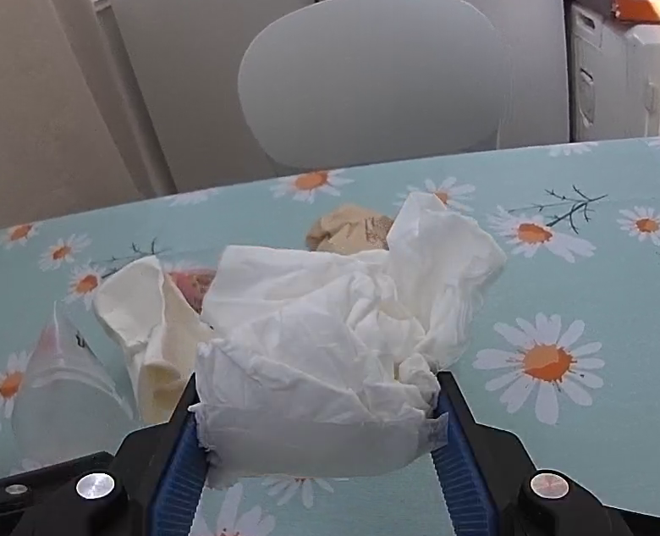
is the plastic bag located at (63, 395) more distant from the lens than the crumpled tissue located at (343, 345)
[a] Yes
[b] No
[a]
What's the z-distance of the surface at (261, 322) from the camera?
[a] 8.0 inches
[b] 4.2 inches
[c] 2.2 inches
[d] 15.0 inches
[b]
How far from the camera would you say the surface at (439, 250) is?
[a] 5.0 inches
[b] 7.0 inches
[a]
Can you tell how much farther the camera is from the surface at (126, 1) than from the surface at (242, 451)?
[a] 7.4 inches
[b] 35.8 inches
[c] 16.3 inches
[b]
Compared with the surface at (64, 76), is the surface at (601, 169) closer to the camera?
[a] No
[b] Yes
[b]
